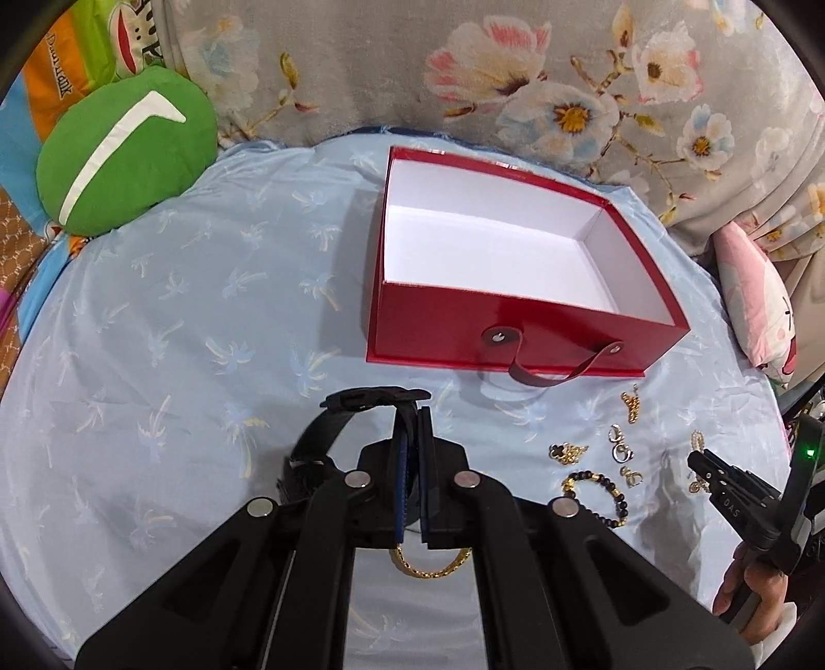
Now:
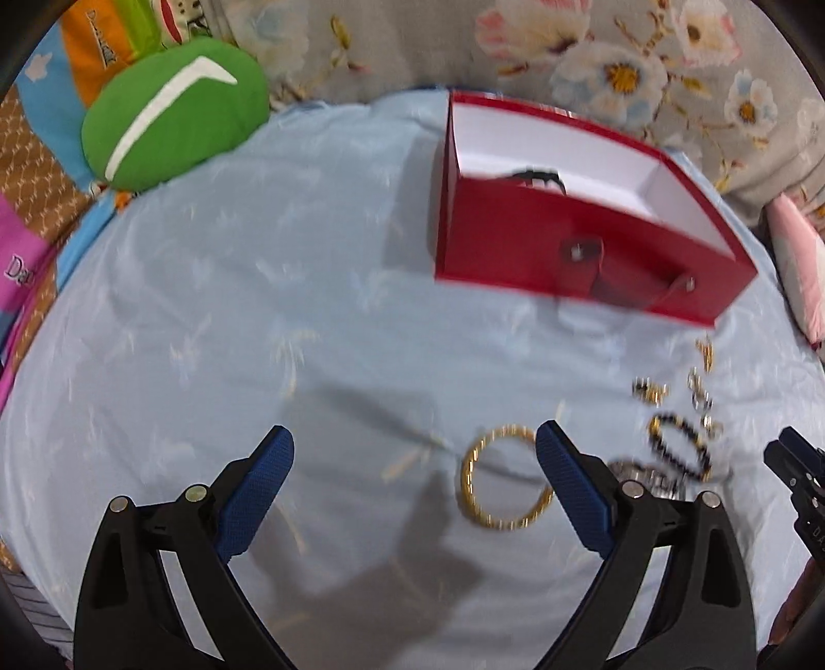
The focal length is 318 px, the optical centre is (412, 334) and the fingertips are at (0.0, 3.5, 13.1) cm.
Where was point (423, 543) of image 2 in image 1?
[369, 591]
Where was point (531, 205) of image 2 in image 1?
[454, 300]
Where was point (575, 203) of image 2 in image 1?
[496, 297]
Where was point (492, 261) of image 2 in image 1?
[419, 345]
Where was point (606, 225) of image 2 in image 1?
[527, 311]
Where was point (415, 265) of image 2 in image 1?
[348, 347]
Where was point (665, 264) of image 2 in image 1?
[589, 335]
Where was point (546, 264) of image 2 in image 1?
[471, 345]
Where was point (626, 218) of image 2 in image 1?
[548, 305]
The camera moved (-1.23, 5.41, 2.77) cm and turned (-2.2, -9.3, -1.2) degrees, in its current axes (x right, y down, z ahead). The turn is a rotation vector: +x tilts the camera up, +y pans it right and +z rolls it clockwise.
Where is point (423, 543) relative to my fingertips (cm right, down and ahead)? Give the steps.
Same point in image 1: (369, 591)
Lens distortion: too large to triangulate
Depth ~ 14.1 cm
Right of the camera ~ 0.6 cm
Down from the camera ~ 11.0 cm
From the fingertips = (right, down, depth) - fingertips = (0.6, 11.0, 14.1) - (0.0, 3.5, 13.1) = (0.6, 7.5, 1.0) cm
Is that point where the fingertips would close? no
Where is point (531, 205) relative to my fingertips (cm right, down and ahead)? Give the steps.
Same point in image 1: (454, 300)
Lens distortion: too large to triangulate
Depth ~ 17.9 cm
Right of the camera ~ 7.5 cm
Down from the camera ~ -8.2 cm
From the fingertips = (right, down, depth) - fingertips = (7.5, -8.2, 17.9) - (0.0, 3.5, 13.1) = (7.5, -11.7, 4.8) cm
Is that point where the fingertips would close? no
